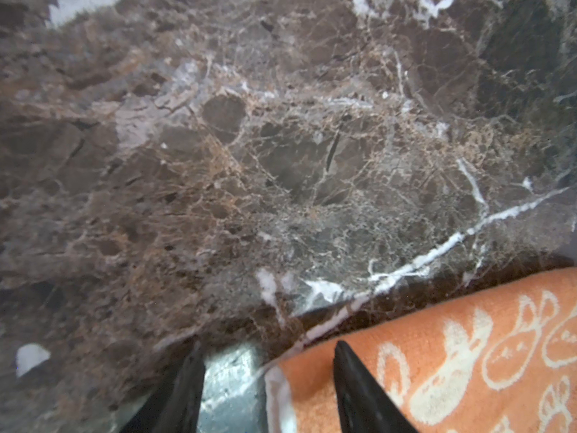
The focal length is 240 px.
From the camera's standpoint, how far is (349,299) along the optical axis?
12.3 centimetres

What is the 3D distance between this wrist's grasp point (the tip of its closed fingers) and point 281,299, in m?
0.022

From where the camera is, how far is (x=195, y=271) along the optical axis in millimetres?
92

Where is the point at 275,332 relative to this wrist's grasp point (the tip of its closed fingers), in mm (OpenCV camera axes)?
(3, -2, 14)

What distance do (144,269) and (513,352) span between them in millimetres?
211

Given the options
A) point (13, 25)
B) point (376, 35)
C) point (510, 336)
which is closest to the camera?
point (13, 25)

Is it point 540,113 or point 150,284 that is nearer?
point 150,284

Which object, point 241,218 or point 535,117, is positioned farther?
point 535,117

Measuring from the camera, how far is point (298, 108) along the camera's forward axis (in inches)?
4.06

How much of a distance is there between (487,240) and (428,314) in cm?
6.8

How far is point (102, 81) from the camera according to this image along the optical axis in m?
0.075

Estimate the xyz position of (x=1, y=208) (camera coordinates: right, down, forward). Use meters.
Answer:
(-0.089, -0.002, 0.067)

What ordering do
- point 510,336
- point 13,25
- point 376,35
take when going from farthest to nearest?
point 510,336 → point 376,35 → point 13,25

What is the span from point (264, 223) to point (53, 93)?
0.267ft

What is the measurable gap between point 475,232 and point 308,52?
0.135 meters

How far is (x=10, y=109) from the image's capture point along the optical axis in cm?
6.6

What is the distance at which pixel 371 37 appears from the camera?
0.114 m

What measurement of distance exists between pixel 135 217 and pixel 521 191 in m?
0.219

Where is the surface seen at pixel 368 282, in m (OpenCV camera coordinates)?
(0.039, 0.031, 0.126)

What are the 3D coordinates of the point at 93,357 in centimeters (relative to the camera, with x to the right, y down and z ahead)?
(-7.0, 4.7, 8.1)

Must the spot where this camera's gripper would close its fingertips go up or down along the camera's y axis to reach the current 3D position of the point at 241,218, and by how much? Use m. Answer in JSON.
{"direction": "up", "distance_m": 0.050}

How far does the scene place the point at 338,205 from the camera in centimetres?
11.5

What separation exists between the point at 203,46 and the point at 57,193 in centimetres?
6.9

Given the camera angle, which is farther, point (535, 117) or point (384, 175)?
point (535, 117)

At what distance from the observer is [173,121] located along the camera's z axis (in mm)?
84

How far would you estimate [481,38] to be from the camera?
141mm

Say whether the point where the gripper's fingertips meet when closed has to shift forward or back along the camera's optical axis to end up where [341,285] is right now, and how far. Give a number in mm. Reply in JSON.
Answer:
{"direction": "forward", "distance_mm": 26}
